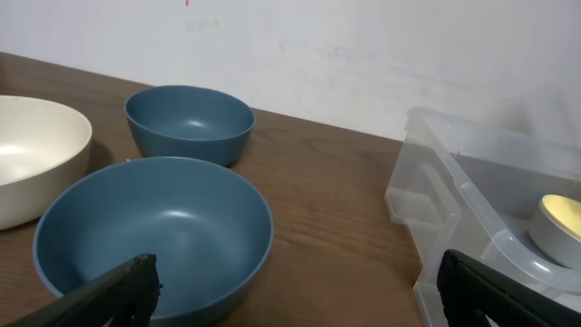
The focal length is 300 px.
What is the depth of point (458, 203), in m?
0.25
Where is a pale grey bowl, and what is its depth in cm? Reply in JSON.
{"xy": [545, 245], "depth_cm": 38.8}
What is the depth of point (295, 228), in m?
0.34
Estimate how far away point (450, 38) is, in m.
0.52
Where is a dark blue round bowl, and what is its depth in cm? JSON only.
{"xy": [155, 236], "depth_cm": 28.6}
